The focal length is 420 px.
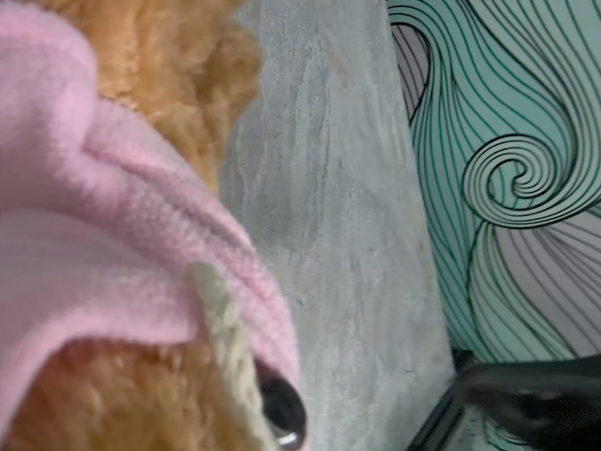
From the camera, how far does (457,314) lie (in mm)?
730

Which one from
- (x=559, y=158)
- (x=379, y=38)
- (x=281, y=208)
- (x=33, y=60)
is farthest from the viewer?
(x=559, y=158)

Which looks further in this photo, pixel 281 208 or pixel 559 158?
pixel 559 158

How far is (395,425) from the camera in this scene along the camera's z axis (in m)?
0.497

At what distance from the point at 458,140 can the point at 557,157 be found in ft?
0.349

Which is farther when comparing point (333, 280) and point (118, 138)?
point (333, 280)

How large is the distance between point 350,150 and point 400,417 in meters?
0.283

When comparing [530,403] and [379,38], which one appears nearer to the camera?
[530,403]

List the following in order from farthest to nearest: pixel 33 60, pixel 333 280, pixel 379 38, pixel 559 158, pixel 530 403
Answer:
pixel 559 158, pixel 379 38, pixel 333 280, pixel 530 403, pixel 33 60

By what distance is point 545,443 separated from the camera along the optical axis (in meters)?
0.198

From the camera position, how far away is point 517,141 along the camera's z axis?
2.128 feet

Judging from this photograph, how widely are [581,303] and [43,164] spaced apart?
70.6 cm

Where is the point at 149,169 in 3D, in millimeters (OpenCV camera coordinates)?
(-40, -14, 109)

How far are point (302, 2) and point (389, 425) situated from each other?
0.415m

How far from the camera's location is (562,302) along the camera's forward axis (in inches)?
26.30

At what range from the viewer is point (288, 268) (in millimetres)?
373

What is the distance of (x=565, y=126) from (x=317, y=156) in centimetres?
34.7

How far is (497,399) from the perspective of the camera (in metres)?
0.176

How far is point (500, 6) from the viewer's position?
0.626 meters

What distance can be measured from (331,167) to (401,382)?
0.248 m

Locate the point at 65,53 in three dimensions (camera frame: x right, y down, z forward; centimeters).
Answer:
(-5.2, -3.6, 8.7)

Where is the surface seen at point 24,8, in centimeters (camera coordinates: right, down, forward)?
(-5.9, -4.5, 8.2)

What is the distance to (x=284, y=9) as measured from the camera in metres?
0.415
